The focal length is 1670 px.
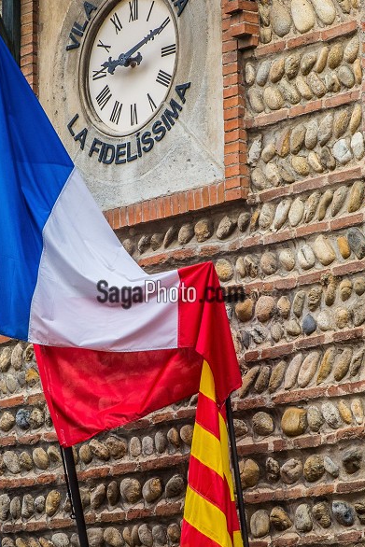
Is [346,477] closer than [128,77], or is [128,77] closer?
[346,477]

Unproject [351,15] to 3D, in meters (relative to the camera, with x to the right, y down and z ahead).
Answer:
(0.81, -1.24, 8.08)

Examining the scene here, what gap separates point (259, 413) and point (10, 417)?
2009mm

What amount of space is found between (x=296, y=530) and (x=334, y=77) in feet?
7.17

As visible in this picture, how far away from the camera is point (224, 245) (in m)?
8.53

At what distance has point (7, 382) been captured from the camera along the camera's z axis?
972 cm

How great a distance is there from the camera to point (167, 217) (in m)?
8.80

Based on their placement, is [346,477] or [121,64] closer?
[346,477]

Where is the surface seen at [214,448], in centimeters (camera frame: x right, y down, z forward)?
(15, 81, 771)

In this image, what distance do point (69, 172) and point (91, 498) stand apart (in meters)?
1.81

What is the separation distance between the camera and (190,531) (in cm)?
759

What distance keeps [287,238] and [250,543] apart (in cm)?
150

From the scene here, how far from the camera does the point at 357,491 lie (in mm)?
7643

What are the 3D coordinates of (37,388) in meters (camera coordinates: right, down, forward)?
(-0.82, 0.65, 9.48)

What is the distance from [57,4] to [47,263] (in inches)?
81.0

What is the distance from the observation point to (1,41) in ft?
28.5

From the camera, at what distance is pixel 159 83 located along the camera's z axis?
29.5 feet

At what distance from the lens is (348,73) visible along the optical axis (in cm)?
806

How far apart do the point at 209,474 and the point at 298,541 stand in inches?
22.8

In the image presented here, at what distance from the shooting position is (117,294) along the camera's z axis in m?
8.12
